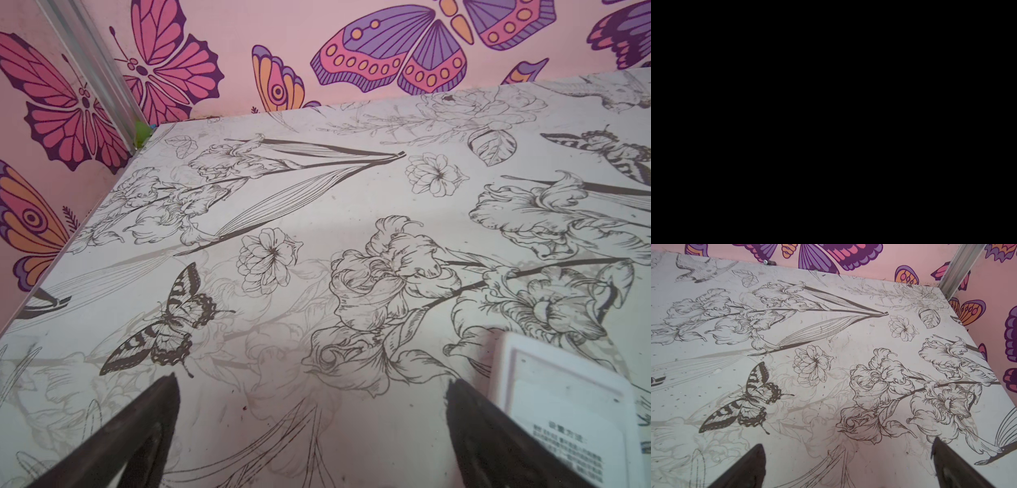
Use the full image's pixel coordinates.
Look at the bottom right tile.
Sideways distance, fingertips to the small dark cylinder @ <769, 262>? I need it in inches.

7.2 inches to the left.

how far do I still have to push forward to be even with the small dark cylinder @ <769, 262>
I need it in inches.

15.6 inches.

